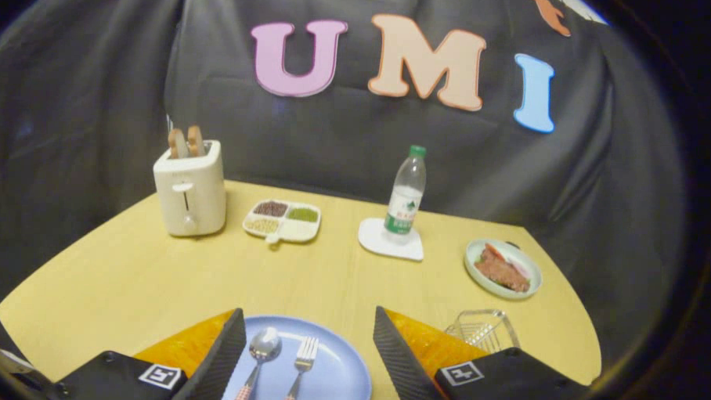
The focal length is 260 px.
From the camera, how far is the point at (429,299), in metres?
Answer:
0.393
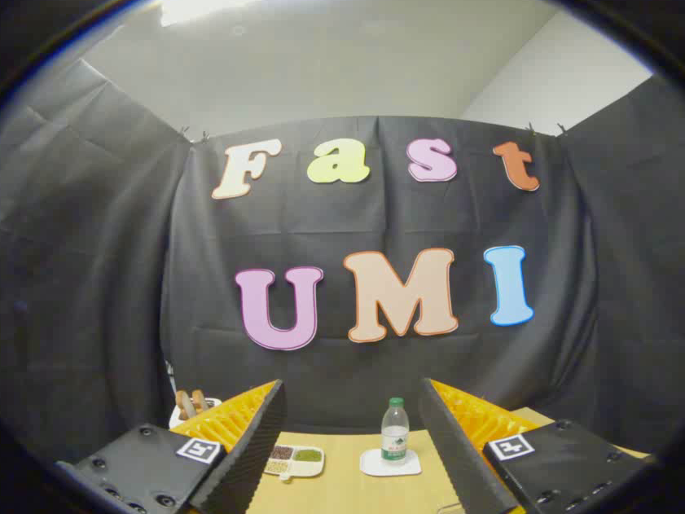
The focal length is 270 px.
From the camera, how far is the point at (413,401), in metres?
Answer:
0.683
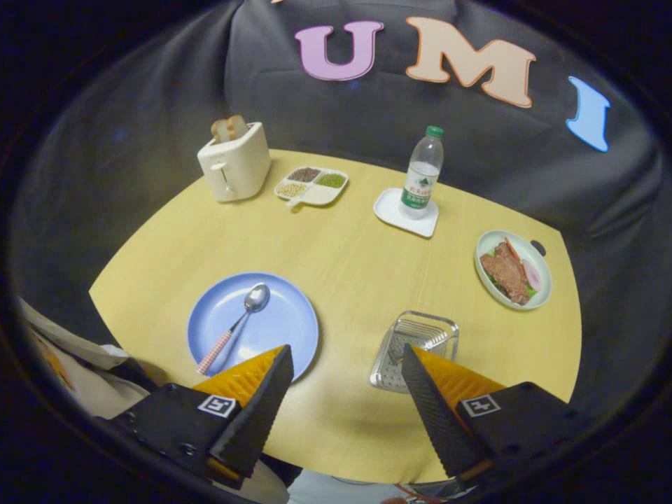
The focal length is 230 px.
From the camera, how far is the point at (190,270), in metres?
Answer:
0.406
